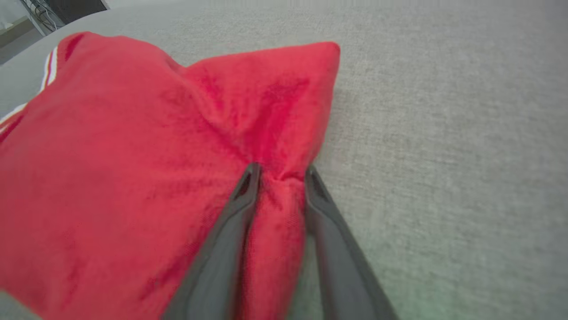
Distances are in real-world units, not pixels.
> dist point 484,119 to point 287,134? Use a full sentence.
A straight line from point 484,119 to point 287,134 would be 3.8 inches long.
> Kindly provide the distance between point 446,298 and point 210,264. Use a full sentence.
Going straight from point 446,298 to point 210,264 covers 3.0 inches.
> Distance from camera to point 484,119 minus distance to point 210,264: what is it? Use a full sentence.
The depth gap between point 210,264 and the farther point 484,119 is 1.6 inches.
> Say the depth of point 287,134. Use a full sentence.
By my estimate, point 287,134 is 3.8 inches from the camera.
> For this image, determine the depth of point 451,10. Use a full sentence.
The camera depth at point 451,10 is 6.8 inches.
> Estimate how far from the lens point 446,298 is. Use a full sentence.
From where the picture was taken, point 446,298 is about 2.7 inches away.
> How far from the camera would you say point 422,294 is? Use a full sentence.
From where the picture was taken, point 422,294 is about 2.7 inches away.
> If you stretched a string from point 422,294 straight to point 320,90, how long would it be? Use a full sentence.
In the real scene, point 422,294 and point 320,90 are separated by 3.3 inches, point to point.
